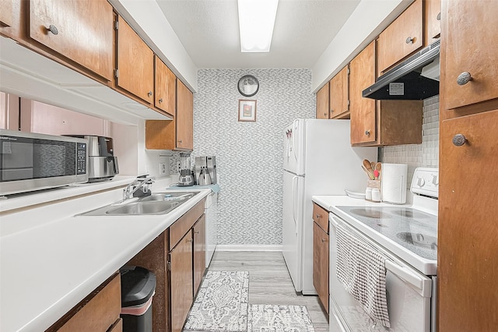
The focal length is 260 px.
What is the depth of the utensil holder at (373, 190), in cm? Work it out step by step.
Opposite edges: (373, 179), (374, 201)
True span ≈ 17.6 cm
Span in the image = √((374 − 373)² + (201 − 179)²) = 22 px
Distance = focal length × true span ÷ span in the image = 260 × 17.6 ÷ 22 = 208.0 cm
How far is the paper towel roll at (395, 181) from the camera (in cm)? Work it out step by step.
Opposite edges: (394, 163), (393, 203)
True span ≈ 29.2 cm
Span in the image = √((394 − 393)² + (203 − 163)²) = 40 px
Distance = focal length × true span ÷ span in the image = 260 × 29.2 ÷ 40 = 189.8 cm
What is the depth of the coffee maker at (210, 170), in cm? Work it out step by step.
Opposite edges: (205, 156), (205, 185)
True span ≈ 36.6 cm
Span in the image = 185 − 156 = 29 px
Distance = focal length × true span ÷ span in the image = 260 × 36.6 ÷ 29 = 328.1 cm
